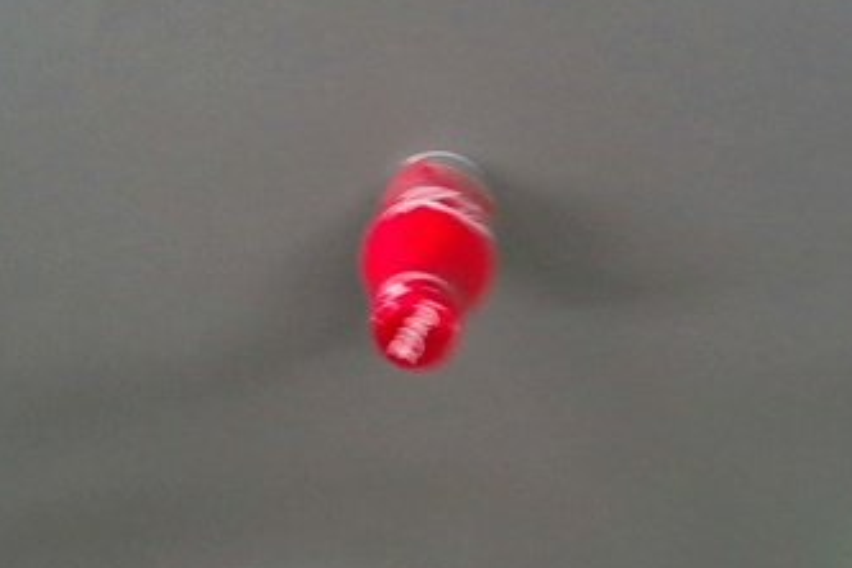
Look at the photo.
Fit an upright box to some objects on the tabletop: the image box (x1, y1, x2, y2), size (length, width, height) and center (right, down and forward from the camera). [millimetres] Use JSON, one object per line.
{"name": "red bottle", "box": [361, 154, 496, 368], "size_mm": [50, 45, 176], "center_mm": [2, -20, 420]}

